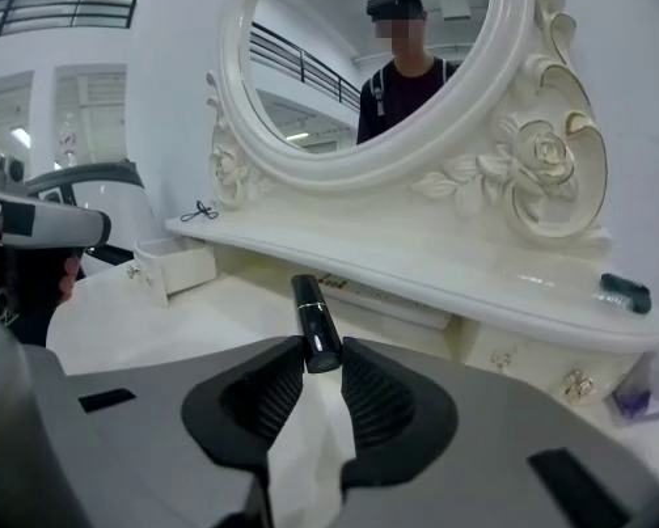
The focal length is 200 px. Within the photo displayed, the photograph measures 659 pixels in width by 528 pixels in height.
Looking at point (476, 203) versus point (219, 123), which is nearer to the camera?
point (476, 203)

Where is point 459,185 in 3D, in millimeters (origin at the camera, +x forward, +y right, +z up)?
(183, 142, 82)

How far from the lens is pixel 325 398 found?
150 mm

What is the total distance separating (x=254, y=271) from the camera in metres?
0.346

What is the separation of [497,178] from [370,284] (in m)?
0.175

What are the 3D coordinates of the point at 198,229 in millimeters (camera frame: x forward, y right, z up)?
(291, -220, 53)

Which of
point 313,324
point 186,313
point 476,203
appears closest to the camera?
point 313,324

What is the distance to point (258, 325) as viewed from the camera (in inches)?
8.97

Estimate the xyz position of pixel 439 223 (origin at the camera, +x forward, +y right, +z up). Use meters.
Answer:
(0.212, 0.129, 0.045)

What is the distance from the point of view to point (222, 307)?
256mm

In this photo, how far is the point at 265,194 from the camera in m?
0.344

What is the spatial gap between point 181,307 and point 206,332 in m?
0.079

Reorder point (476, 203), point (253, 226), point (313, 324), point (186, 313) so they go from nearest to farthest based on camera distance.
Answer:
point (313, 324) < point (476, 203) < point (186, 313) < point (253, 226)

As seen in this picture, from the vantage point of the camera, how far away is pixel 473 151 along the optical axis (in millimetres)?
160

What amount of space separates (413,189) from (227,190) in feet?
1.254

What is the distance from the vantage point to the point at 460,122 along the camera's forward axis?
14.8 centimetres

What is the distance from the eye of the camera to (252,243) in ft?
0.728

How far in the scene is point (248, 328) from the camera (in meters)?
0.224

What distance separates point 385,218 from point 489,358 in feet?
0.610

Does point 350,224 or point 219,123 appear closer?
point 350,224

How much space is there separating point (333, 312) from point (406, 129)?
9.04 inches

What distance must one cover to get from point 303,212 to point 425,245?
193mm
